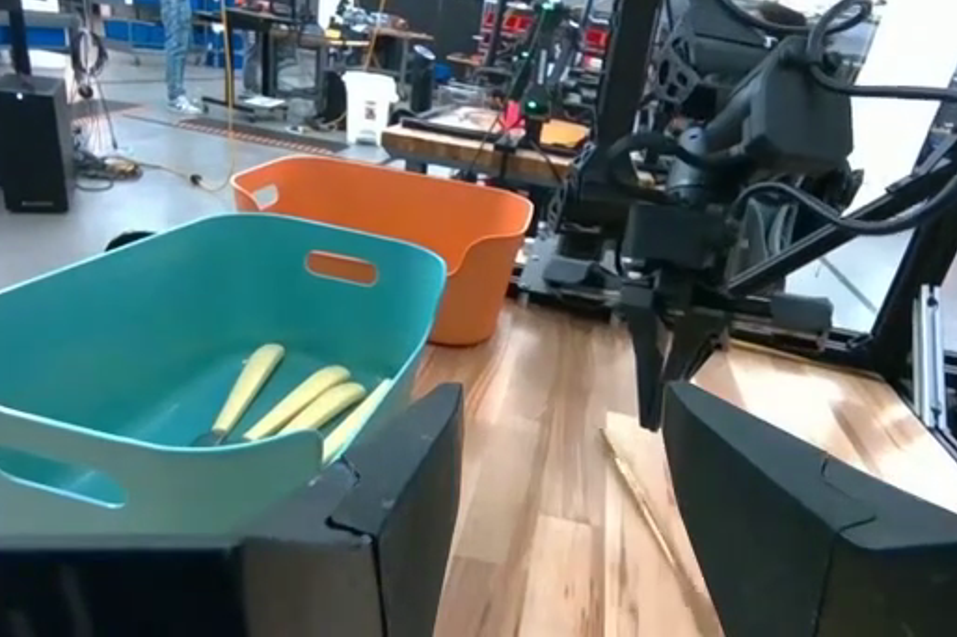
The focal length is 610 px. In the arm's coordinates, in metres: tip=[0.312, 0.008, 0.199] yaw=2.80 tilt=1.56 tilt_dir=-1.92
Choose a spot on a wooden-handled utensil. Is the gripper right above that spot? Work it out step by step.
Wooden-handled utensil: pixel (263, 360)
Going straight down, the gripper lands: below the picture
Error right in the picture ≈ -0.179 m
Error up in the picture ≈ 0.328 m
Picture right, in the arm's axes = (cos(yaw), sin(yaw)) = (cos(2.80), sin(2.80)) = (-0.942, 0.335)
Picture up, in the arm's axes = (-sin(yaw), cos(yaw)) = (-0.335, -0.942)
Move = error right × picture right + error up × picture up = -0.179 × (-0.942, 0.335) + 0.328 × (-0.335, -0.942) = (0.059, -0.369) m
New position = tip + move = (0.312, 0.008) + (0.059, -0.369) = (0.371, -0.361) m
Distance to move = √(0.059² + (-0.369)²) = 0.374 m
Lined up (within 0.02 m)? 0.374 ≥ 0.02, so no
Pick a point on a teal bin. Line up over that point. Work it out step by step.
Teal bin: pixel (77, 369)
Going straight down, the gripper lands: below the picture
Error right in the picture ≈ -0.242 m
Error up in the picture ≈ 0.211 m
Picture right, in the arm's axes = (cos(yaw), sin(yaw)) = (cos(2.80), sin(2.80)) = (-0.942, 0.335)
Picture up, in the arm's axes = (-sin(yaw), cos(yaw)) = (-0.335, -0.942)
Move = error right × picture right + error up × picture up = -0.242 × (-0.942, 0.335) + 0.211 × (-0.335, -0.942) = (0.157, -0.280) m
New position = tip + move = (0.312, 0.008) + (0.157, -0.280) = (0.469, -0.272) m
Distance to move = √(0.157² + (-0.280)²) = 0.321 m
Lined up to begin with (within 0.02 m)? 0.321 ≥ 0.02, so no
